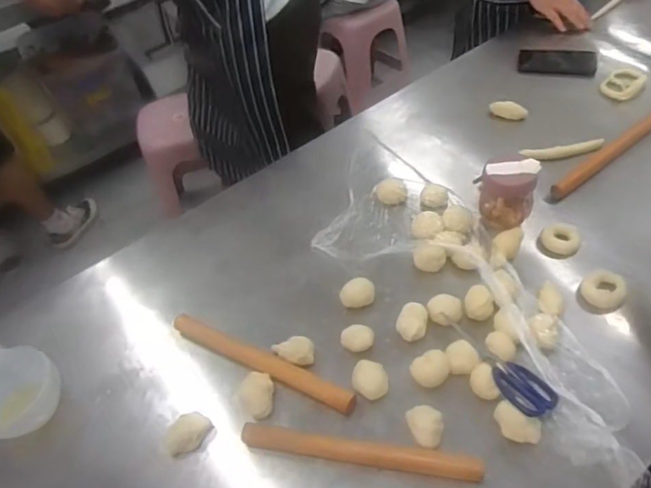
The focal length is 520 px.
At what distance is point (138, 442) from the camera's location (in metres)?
0.691

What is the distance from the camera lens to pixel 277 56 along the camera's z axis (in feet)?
3.825

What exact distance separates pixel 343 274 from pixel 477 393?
28.3cm

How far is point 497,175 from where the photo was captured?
0.787 m

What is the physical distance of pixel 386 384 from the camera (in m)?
0.682

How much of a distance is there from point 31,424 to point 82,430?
65mm

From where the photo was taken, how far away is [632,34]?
1272 mm

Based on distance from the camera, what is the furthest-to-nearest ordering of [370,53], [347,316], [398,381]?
[370,53], [347,316], [398,381]

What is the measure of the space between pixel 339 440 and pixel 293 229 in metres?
0.400

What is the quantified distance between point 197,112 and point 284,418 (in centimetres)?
103.7

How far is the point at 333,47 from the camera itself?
2.155 meters

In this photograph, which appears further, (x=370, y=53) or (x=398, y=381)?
(x=370, y=53)

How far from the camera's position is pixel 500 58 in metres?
1.193

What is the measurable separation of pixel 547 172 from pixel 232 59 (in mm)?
697

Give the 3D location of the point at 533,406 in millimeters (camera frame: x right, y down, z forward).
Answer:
(253, 198, 616)

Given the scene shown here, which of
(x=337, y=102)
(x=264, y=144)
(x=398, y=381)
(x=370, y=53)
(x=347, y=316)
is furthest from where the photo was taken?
(x=370, y=53)

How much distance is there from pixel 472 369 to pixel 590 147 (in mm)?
495

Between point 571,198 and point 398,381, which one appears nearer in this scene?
point 398,381

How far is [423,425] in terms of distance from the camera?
24.78 inches

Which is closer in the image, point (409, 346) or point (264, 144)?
point (409, 346)

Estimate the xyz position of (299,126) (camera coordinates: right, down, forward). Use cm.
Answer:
(-6.2, -28.9, 130.8)

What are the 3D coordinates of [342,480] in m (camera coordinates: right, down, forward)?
(0.020, 0.286, 0.625)

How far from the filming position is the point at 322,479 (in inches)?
24.68
